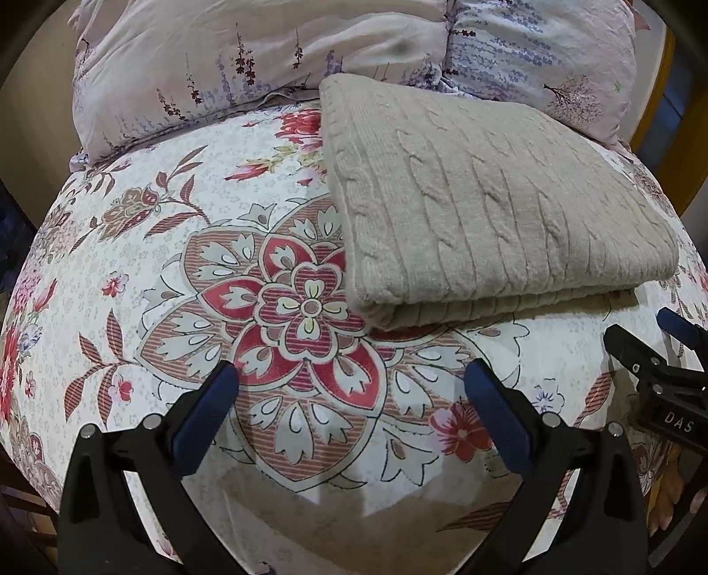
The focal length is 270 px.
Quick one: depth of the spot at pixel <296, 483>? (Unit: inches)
Roughly 3.5 in from the viewpoint.

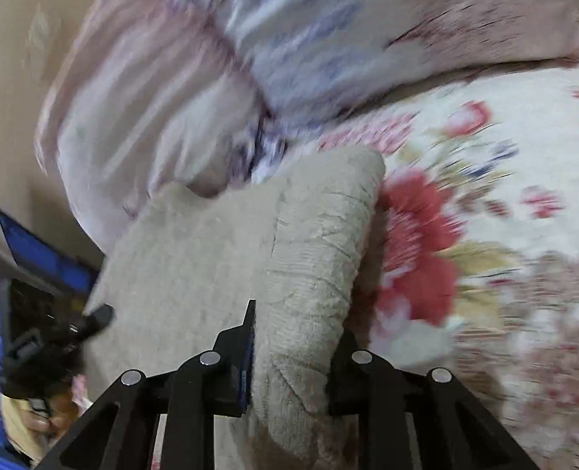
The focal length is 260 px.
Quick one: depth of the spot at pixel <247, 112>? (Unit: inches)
Roughly 11.0 in from the viewpoint.

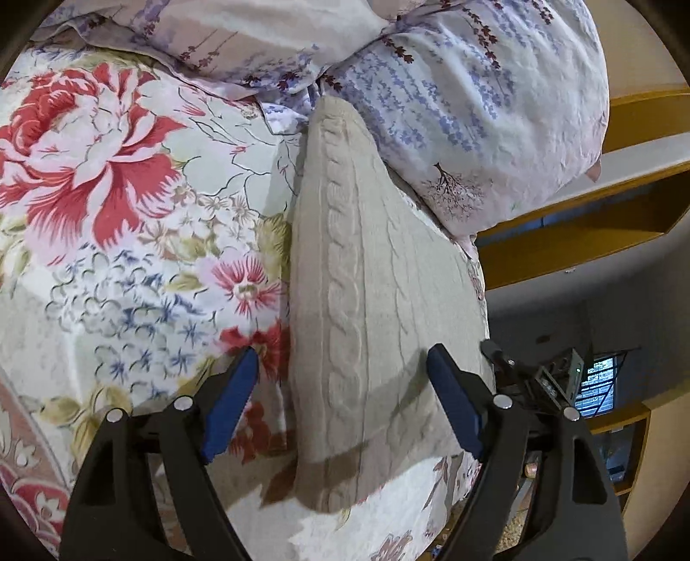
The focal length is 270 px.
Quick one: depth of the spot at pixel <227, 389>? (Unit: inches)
Roughly 3.2 in from the viewpoint.

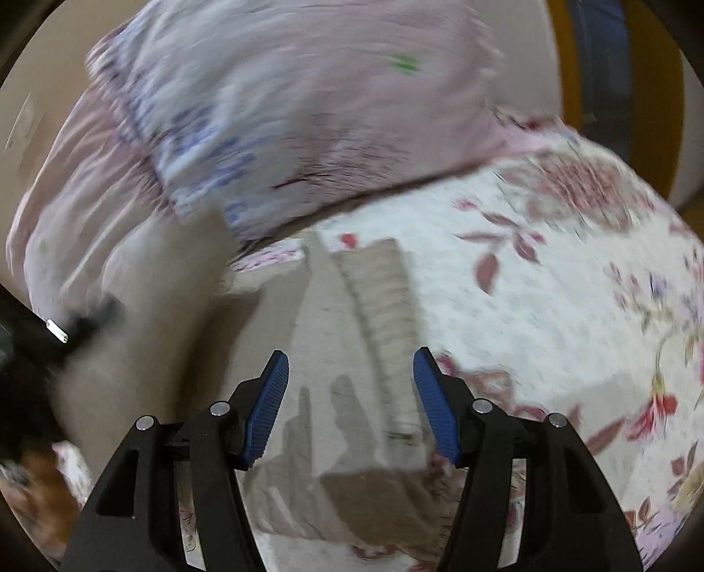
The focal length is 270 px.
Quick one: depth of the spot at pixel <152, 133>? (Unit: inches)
Roughly 8.0 in from the viewpoint.

